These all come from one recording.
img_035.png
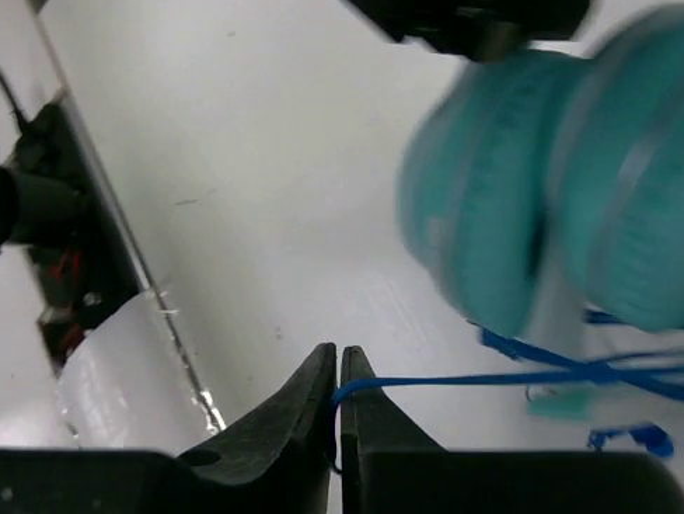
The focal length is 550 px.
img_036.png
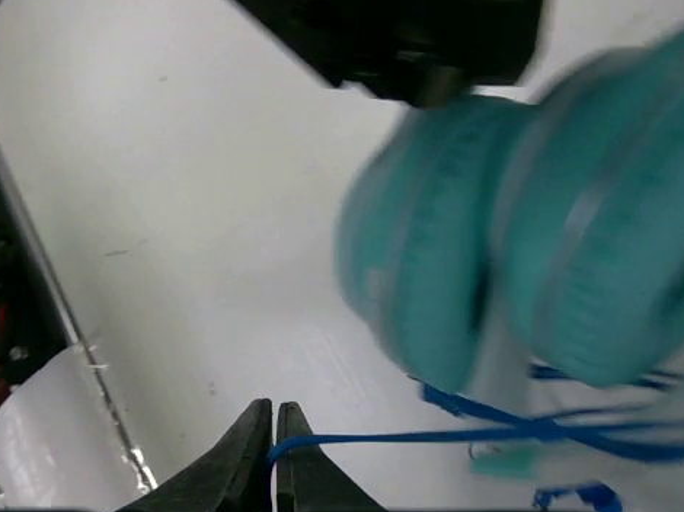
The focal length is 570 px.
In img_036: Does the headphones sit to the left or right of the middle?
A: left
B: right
B: right
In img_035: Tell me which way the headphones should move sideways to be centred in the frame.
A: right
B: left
B: left
